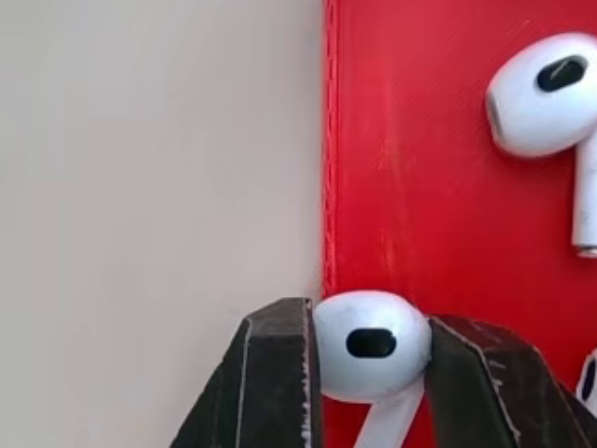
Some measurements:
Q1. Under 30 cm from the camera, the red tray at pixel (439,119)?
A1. Yes

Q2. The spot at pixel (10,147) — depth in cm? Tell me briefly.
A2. Approximately 11.4 cm.

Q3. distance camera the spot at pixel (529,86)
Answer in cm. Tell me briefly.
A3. Roughly 10.5 cm.

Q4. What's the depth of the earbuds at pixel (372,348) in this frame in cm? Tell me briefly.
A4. Close to 9.7 cm.

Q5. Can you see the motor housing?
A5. No

